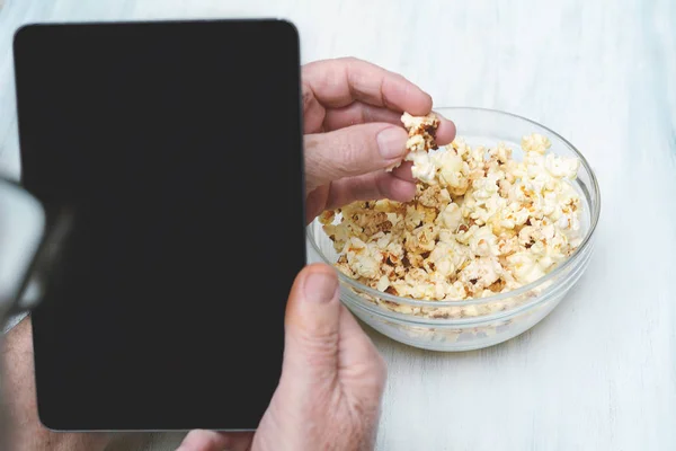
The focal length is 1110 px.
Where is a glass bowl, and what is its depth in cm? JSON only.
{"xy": [485, 310], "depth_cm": 69.0}
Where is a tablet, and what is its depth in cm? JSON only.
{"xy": [162, 219], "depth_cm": 60.5}
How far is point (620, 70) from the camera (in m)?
0.860
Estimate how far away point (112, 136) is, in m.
0.598
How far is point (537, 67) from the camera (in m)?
0.870
